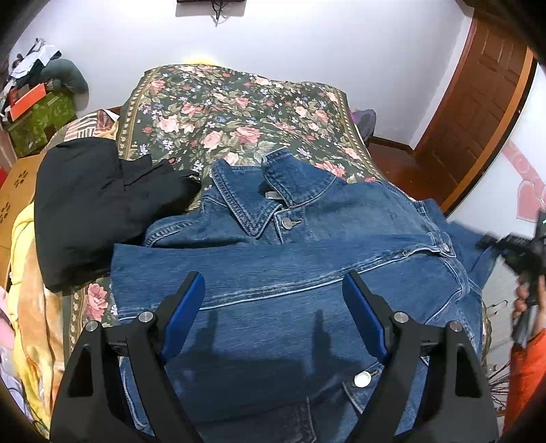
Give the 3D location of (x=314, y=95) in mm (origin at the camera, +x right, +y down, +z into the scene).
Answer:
(139, -427, 612)

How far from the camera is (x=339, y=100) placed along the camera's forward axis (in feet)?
2.165

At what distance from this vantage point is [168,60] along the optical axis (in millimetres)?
899

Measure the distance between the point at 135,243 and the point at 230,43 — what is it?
1.323 meters

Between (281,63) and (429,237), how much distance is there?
1.376 metres

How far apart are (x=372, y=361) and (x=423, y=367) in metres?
0.057

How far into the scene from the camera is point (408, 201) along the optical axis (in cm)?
30.1

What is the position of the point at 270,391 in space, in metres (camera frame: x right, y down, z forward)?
(-0.003, 0.137, 0.127)

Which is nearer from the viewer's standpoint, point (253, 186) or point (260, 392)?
point (260, 392)

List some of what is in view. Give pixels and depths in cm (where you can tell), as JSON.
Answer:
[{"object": "blue denim jacket", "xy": [290, 273], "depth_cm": 20.3}, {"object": "wooden door", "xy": [478, 112]}, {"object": "floral bedspread", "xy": [235, 112]}, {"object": "black garment", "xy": [99, 208], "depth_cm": 20.7}]

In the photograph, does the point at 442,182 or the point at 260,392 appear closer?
the point at 260,392

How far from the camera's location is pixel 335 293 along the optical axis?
0.602 feet

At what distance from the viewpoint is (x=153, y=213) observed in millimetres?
219

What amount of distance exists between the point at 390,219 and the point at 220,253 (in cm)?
23.3

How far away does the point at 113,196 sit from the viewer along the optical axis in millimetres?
239

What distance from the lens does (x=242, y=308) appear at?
0.174 metres

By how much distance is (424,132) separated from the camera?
1.606 meters

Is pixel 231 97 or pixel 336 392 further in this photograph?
pixel 231 97
